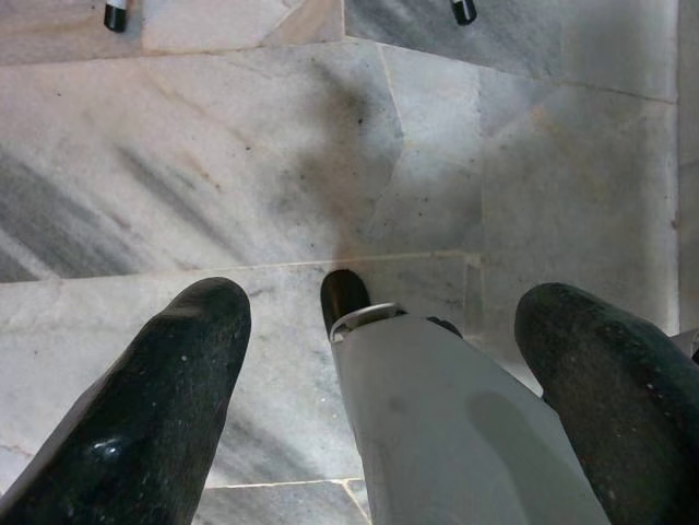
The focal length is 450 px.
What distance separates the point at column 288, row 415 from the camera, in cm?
I'd say 65.3 centimetres.
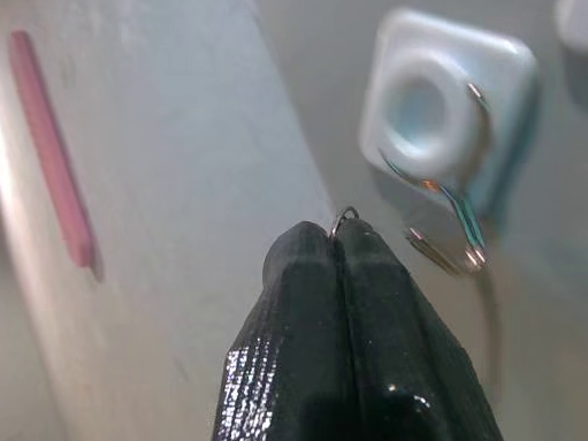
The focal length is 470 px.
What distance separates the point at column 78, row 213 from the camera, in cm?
I'd say 44.7 centimetres.
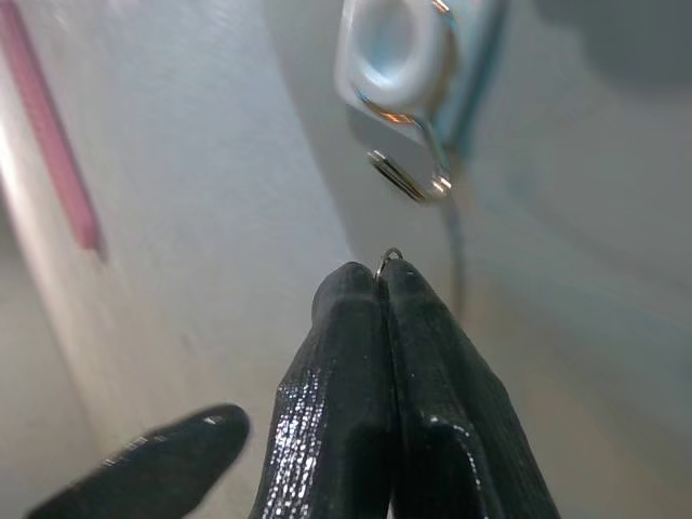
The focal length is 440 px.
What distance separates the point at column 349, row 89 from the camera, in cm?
I'd say 11.5 centimetres.
